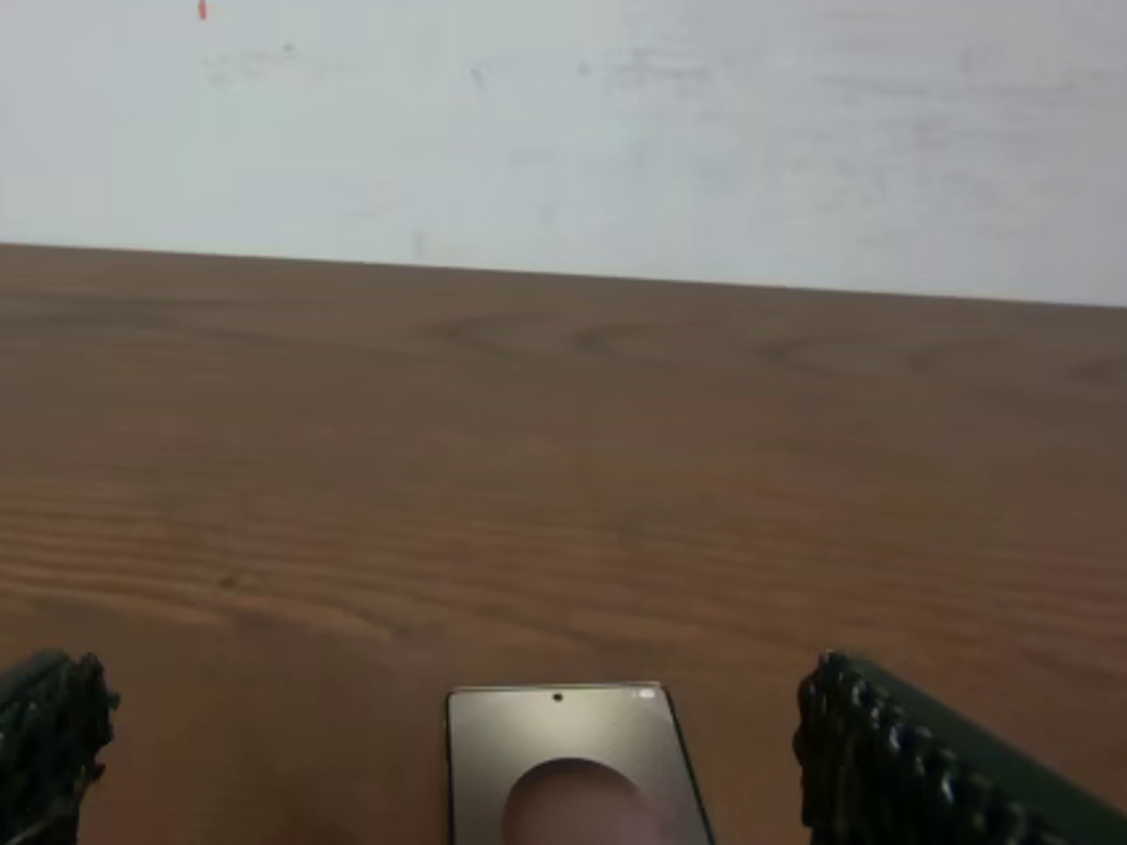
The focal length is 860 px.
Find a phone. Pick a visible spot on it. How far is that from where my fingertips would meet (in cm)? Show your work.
Where the fingertips would meet: at (447, 700), depth ≈ 9.5 cm
Phone: at (574, 801), depth ≈ 26.1 cm
Ahead = object depth − fingertip depth = 26.1 − 9.5 = 16.6 cm
Right of the fingertips ≈ 3.7 cm
Down from the fingertips ≈ 9.0 cm
Total distance = √(ahead² + right² + down²) = √(16.6² + 3.7² + 9.0²) = 19.2 cm
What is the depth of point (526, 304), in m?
0.557
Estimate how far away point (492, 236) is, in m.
0.591
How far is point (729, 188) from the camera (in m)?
0.568
